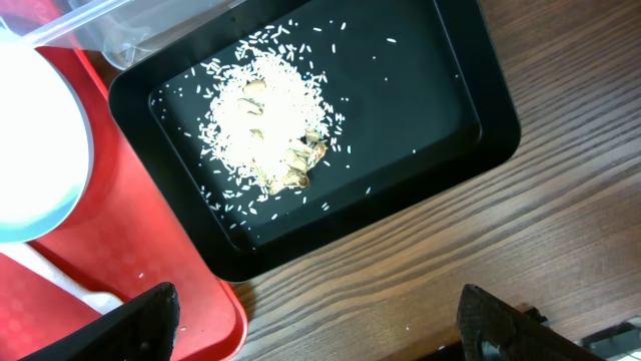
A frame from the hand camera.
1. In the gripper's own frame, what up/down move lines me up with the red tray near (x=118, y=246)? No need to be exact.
Down 11 cm
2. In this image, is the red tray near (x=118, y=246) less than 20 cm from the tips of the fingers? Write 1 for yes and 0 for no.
0
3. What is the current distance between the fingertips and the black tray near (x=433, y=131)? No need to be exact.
Approx. 22 cm
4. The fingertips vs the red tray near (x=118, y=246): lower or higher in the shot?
Lower
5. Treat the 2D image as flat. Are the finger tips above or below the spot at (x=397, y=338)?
Above
